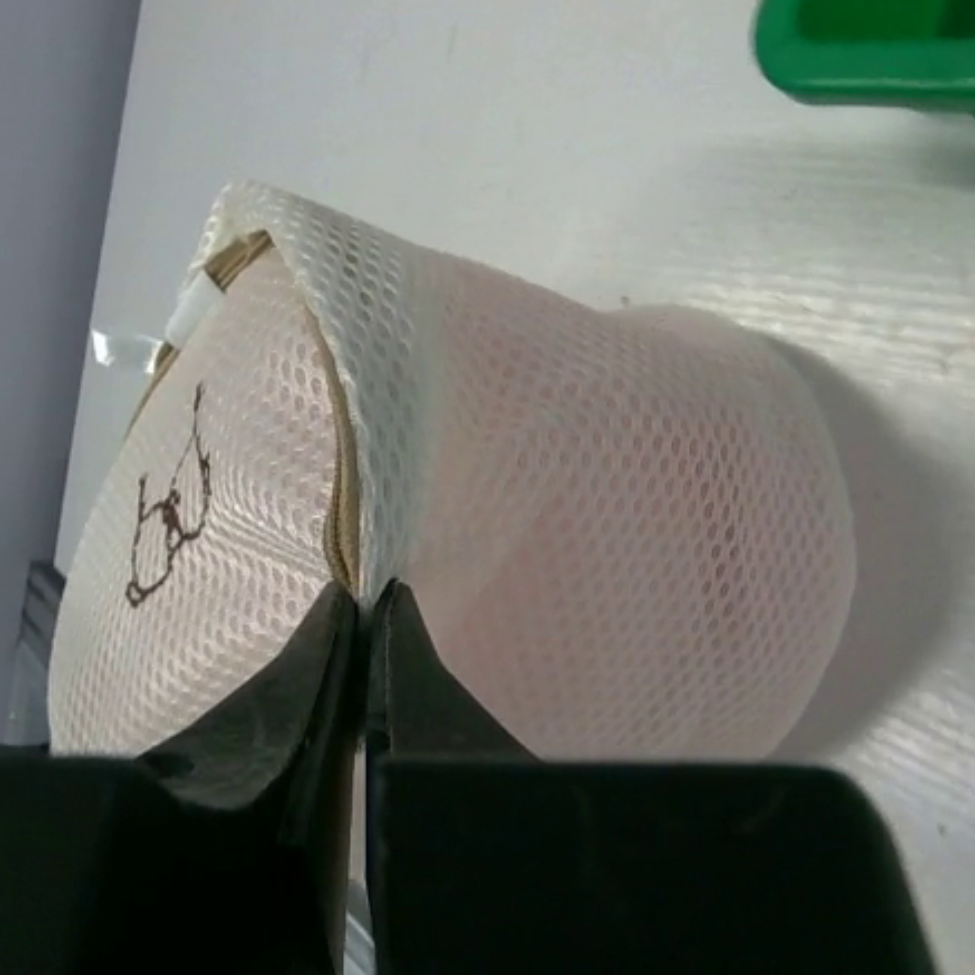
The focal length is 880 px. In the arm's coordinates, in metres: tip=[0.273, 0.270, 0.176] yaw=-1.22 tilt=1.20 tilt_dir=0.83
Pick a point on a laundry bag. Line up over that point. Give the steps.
Laundry bag: pixel (603, 500)
Where the gripper would land: (462, 597)
Offset right in the image ~ 0.009 m
Offset up in the image ~ 0.020 m
Image right, in the arm's axes = (cos(yaw), sin(yaw)) = (cos(-1.22), sin(-1.22)) = (0.344, -0.939)
Image up, in the arm's axes = (-sin(yaw), cos(yaw)) = (0.939, 0.344)
Move = offset right * image right + offset up * image up = 0.009 * (0.344, -0.939) + 0.020 * (0.939, 0.344) = (0.022, -0.002) m
New position = tip + move = (0.273, 0.270) + (0.022, -0.002) = (0.295, 0.268) m
Distance to move = sqrt(0.022**2 + (-0.002)**2) = 0.022 m
Lined up before the move (within 0.02 m)? 0.022 >= 0.02, so no
